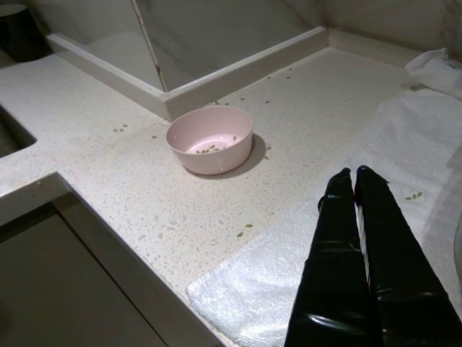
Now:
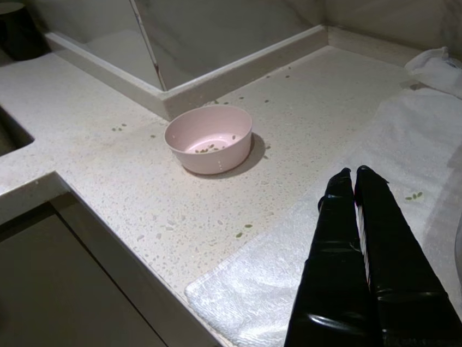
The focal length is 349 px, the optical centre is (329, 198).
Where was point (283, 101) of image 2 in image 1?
[284, 102]
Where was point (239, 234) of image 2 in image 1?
[239, 234]
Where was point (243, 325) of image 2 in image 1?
[244, 323]
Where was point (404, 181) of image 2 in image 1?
[404, 181]
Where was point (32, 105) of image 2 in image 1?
[34, 106]
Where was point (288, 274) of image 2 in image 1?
[288, 273]
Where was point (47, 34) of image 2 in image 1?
[48, 36]
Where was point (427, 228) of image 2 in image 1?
[427, 227]
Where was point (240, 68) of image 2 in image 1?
[241, 69]
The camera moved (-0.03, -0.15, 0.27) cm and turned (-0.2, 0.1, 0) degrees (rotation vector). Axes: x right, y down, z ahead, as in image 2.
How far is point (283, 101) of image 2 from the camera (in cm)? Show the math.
Match in image 1: (284, 102)
Lens distortion: small
With the camera's turn undone = (284, 102) rotated by (0.2, -0.1, 0) degrees = (283, 101)
Parallax in x = 283 - 283 = 0 px, too small to triangulate
Depth ~ 61.5 cm
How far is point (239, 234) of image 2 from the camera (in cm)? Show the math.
Match in image 1: (239, 234)
Lens distortion: small
With the camera's turn undone = (239, 234) rotated by (0.2, -0.1, 0) degrees = (238, 233)
Parallax in x = 238 - 239 = -1 px, too small to triangulate
Depth ~ 40.3 cm
